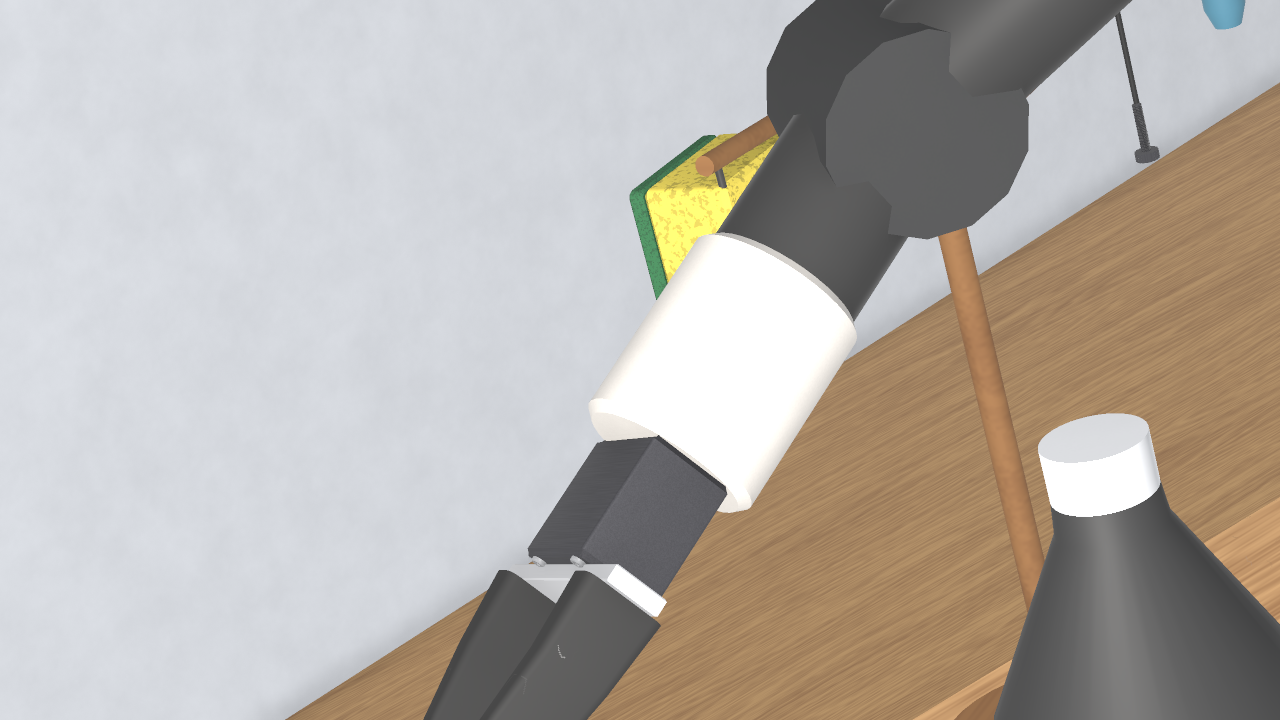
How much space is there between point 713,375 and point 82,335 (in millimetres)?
2624

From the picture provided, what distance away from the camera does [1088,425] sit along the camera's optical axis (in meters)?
0.906

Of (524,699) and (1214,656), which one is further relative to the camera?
(524,699)

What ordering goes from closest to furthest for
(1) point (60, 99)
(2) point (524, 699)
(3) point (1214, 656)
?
1. (3) point (1214, 656)
2. (2) point (524, 699)
3. (1) point (60, 99)

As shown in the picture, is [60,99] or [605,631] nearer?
[605,631]

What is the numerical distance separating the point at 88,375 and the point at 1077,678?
9.103ft

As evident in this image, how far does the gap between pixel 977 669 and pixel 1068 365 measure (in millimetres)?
781

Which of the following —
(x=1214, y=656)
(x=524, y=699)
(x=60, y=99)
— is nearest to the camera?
(x=1214, y=656)

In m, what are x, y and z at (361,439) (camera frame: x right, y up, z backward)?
(-0.318, -0.091, -3.841)

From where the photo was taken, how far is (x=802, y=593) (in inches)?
148.12

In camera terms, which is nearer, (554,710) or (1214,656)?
(1214,656)

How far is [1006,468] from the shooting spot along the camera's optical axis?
52.50 inches

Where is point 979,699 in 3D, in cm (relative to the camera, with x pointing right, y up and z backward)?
(14.3, -14.3, -142.1)

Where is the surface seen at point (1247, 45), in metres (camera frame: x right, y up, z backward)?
(0.887, 0.459, -4.911)

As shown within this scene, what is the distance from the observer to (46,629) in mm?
3570

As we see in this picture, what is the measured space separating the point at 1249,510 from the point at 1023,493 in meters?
2.388

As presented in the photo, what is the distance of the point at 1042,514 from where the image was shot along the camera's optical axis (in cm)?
379.4

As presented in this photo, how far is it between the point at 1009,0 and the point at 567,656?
24.1 cm

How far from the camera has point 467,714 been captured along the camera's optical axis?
1035mm

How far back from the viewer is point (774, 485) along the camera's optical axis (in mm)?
4063

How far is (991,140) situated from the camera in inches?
41.26

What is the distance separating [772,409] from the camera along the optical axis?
1.024m

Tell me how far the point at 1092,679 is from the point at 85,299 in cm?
277.1
